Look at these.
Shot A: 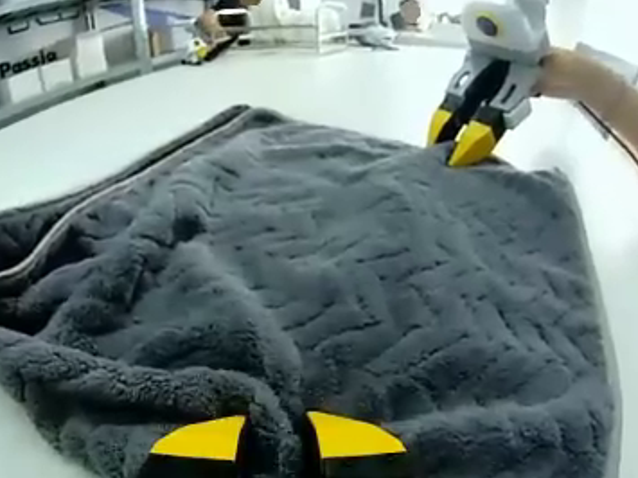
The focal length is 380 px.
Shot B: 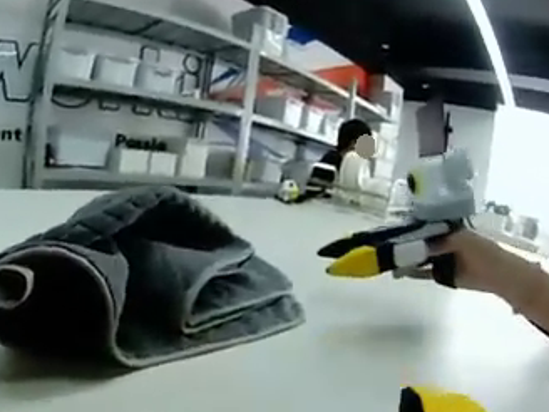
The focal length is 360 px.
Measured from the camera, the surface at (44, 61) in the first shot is 1.948 m away.
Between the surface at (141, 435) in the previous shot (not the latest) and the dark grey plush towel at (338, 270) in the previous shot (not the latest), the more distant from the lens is the dark grey plush towel at (338, 270) in the previous shot (not the latest).
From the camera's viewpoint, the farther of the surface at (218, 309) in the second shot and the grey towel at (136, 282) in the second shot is the surface at (218, 309) in the second shot.
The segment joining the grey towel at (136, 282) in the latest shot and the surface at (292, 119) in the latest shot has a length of 3.194 m.
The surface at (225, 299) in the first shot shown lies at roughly 0.151 m from the camera.
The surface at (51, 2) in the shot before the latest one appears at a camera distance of 1.483 m.
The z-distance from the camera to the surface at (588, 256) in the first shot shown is 0.188 m.
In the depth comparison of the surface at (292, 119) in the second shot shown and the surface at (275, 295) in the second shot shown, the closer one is the surface at (275, 295) in the second shot shown.
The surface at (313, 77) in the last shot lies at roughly 3.394 m from the camera.
